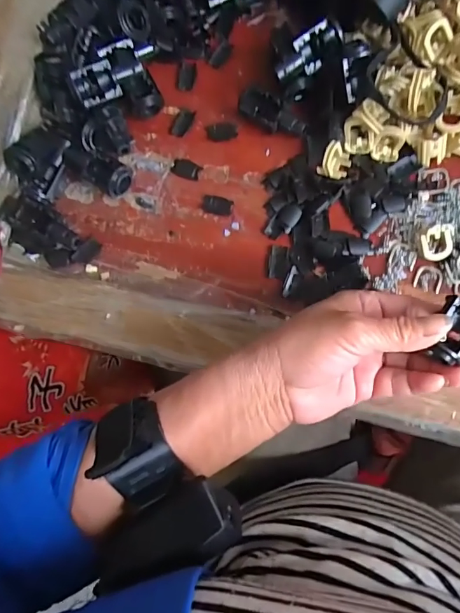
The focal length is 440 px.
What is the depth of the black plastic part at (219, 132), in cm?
35.1
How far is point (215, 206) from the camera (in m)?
0.34
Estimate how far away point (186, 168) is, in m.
0.35
